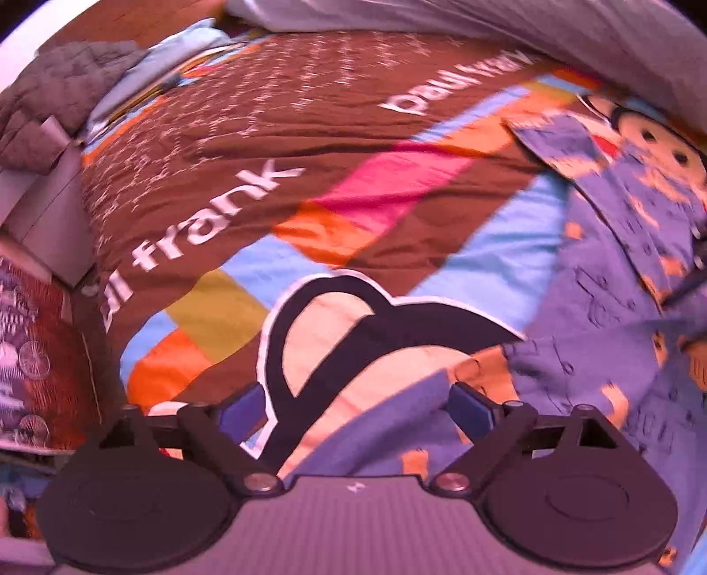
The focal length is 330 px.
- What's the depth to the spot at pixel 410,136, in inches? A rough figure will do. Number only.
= 13
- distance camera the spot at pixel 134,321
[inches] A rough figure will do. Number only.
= 10
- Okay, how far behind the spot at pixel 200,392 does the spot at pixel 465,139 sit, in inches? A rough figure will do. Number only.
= 4
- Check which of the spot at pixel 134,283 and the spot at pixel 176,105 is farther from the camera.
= spot at pixel 176,105
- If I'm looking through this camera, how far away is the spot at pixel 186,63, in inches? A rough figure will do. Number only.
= 31
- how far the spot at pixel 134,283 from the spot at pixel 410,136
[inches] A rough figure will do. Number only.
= 13
